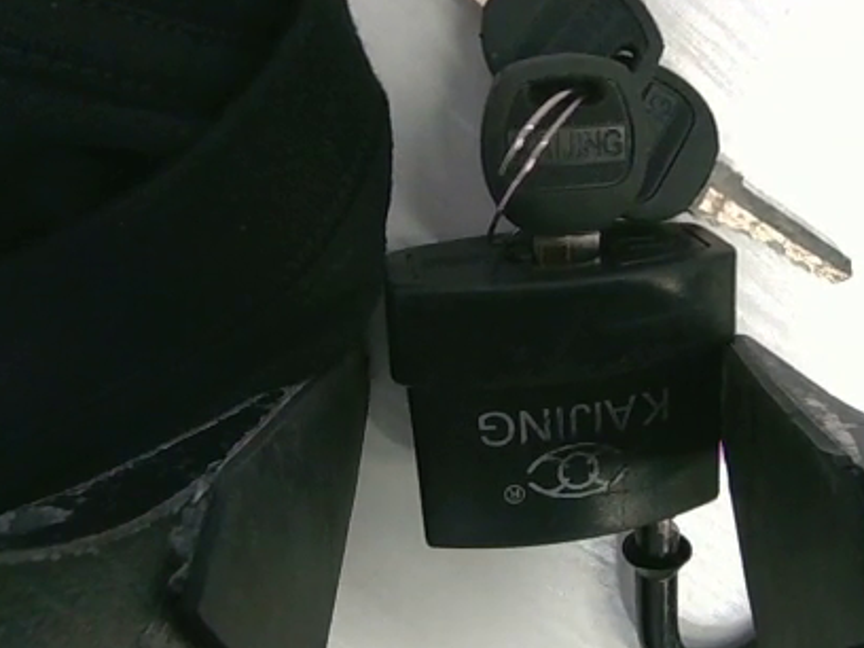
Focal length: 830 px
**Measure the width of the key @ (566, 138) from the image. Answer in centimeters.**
My estimate is 2.5 cm.

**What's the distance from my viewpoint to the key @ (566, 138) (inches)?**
The depth is 4.8 in.

